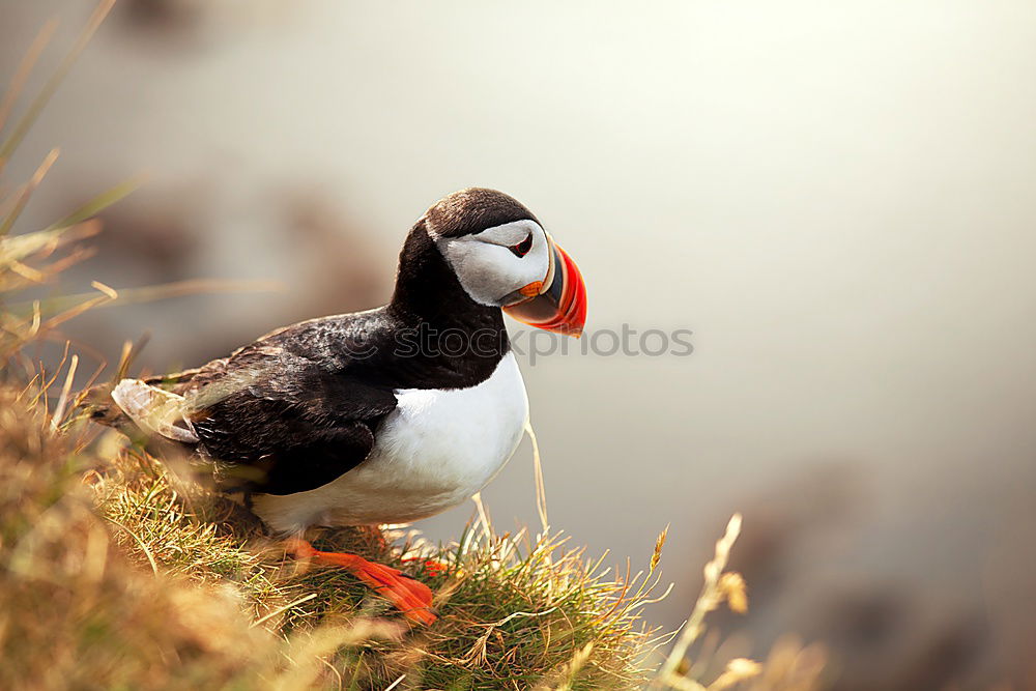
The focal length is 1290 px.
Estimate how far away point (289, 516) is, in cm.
50.9
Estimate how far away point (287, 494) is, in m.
0.497
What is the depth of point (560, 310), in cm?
52.8
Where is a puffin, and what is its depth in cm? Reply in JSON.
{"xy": [376, 391], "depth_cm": 50.3}
